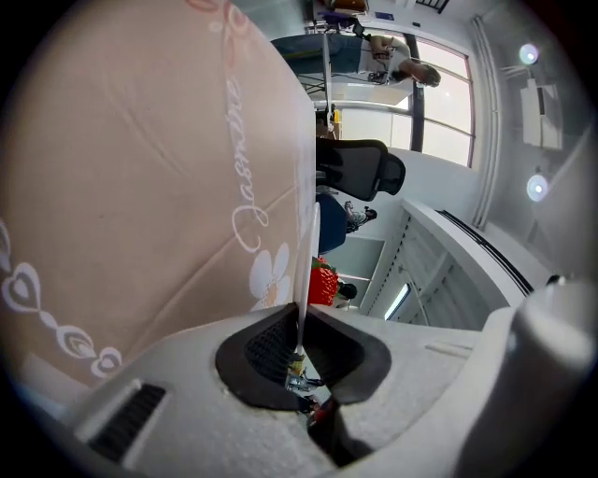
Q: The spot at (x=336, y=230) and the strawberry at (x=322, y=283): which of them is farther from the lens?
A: spot at (x=336, y=230)
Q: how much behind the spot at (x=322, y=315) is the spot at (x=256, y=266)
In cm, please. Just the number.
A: 7.8
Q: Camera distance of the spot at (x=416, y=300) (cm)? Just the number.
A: 209.6
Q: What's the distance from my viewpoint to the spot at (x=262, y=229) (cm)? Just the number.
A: 16.7
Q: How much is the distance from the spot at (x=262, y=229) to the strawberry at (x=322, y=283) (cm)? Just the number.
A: 9.6
